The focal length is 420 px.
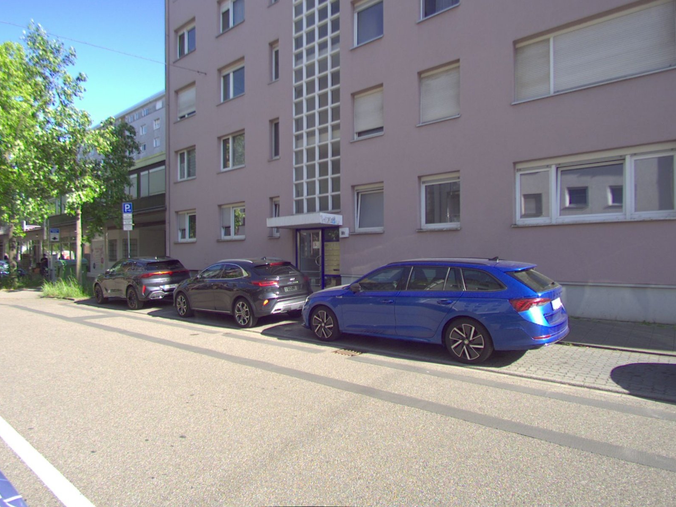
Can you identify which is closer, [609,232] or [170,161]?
[609,232]

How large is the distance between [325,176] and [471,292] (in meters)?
8.27

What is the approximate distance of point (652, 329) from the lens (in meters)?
7.98

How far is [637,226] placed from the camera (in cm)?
855

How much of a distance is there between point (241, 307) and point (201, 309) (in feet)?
5.67

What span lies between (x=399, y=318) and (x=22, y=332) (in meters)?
7.95

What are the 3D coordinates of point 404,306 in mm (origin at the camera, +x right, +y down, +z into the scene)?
(1043, 820, 6736)

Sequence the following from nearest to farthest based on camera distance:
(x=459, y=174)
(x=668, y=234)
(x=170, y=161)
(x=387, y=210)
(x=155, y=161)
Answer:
(x=668, y=234) < (x=459, y=174) < (x=387, y=210) < (x=170, y=161) < (x=155, y=161)

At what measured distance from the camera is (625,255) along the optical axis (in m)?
8.65

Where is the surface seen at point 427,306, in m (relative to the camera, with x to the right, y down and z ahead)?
(1.34, 0.77, 6.46)

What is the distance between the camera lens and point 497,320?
588cm

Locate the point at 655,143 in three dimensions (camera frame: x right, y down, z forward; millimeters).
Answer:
(6130, -2077, 8558)

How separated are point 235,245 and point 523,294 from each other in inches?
490

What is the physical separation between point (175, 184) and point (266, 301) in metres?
12.6

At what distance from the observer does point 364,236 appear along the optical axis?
12500 millimetres

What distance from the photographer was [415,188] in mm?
11486

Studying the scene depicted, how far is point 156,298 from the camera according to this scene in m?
12.3

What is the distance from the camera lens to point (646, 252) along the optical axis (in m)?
8.50

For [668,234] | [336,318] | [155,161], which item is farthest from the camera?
[155,161]

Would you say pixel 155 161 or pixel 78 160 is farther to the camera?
pixel 155 161

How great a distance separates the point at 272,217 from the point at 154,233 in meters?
16.7

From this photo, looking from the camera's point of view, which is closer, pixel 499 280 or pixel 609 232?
pixel 499 280

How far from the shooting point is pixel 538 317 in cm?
561
